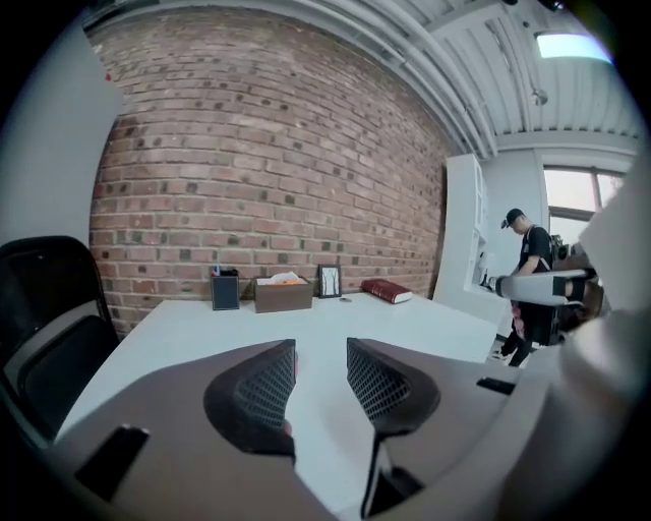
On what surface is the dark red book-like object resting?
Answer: A white tabletop
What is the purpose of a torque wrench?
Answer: Tightening fasteners to a specified torque
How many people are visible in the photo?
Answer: There is one person visible.
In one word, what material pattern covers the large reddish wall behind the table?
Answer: Brick
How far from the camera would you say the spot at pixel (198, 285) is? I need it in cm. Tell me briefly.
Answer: The camera is 46.6 centimeters from the spot at pixel (198, 285).
